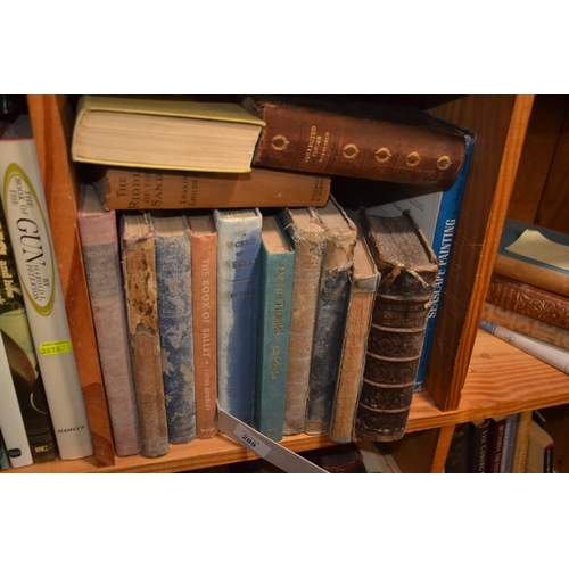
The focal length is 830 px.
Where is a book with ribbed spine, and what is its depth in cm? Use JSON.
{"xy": [109, 316], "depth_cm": 66.4}
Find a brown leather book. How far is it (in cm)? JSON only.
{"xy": [143, 330], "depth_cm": 67.3}
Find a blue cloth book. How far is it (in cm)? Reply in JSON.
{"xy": [436, 233], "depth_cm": 73.2}
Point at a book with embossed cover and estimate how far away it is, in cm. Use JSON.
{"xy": [395, 323], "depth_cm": 70.5}
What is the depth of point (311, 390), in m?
0.744
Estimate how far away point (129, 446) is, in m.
0.733
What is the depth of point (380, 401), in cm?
73.7
